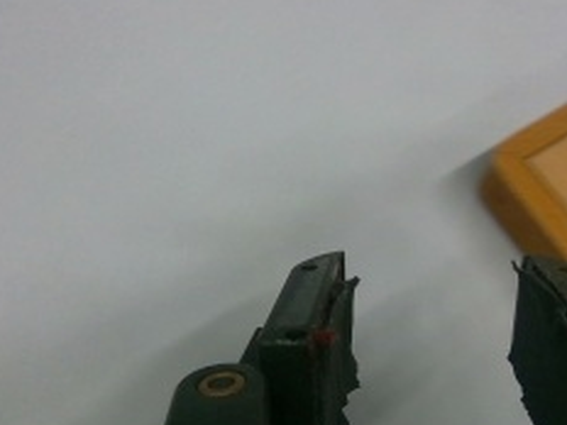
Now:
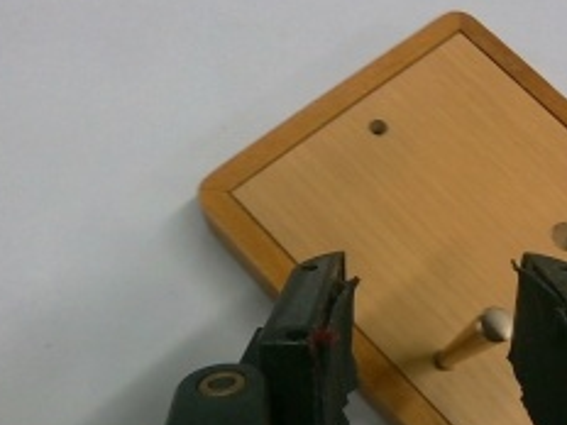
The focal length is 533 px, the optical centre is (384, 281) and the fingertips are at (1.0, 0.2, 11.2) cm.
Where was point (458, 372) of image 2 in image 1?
out of view
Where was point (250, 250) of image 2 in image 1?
[547, 220]
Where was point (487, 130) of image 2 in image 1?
out of view
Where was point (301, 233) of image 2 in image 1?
out of view
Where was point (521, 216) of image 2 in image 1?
out of view
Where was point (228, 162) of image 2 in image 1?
[522, 130]
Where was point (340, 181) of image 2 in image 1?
out of view
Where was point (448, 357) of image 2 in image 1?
out of view
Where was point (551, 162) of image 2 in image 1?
out of view
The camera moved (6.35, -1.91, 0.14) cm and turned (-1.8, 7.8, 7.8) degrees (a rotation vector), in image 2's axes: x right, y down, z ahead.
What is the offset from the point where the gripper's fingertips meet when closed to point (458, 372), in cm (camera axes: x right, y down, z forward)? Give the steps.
Same point in image 1: out of view, so can't triangulate
Estimated depth ≈ 16.1 cm
Right of the camera = (x - centre x) * depth / focal length = (458 - 384) * 16.1 / 533 = 2.2 cm
Down from the camera = (y - centre y) * depth / focal length = (372 - 281) * 16.1 / 533 = 2.7 cm
From the fingertips = (right, down, depth) - fingertips = (2.2, 2.7, 16.1) - (1.0, 0.2, 11.2) = (1.2, 2.5, 4.9) cm
Is that point where the fingertips would close? no
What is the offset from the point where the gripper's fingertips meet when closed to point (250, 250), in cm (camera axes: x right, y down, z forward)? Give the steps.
Same point in image 1: (547, 220)
Lens distortion: small
Without the rotation = (547, 220) rotated by (1.8, -7.8, -7.8) degrees = (461, 189)
Shift in x = 461 - 250 = 211 px
Pixels from centre = 461 - 384 = 77 px
Depth = (focal length * move right - pixels from centre * move ahead) / shift = (533 * 6.35 - 77 * 0.14) / 211 = (3384.55 - 10.78) / 211 = 3373.77 / 211 = 16.0 cm
Right of the camera = (x - centre x) * depth / focal length = (250 - 384) * 16.0 / 533 = -4.0 cm
Down from the camera = (y - centre y) * depth / focal length = (250 - 281) * 16.0 / 533 = -0.9 cm
From the fingertips = (right, down, depth) - fingertips = (-4.0, -0.9, 16.0) - (1.0, 0.2, 11.2) = (-5.0, -1.1, 4.8) cm
Is that point where the fingertips would close? no
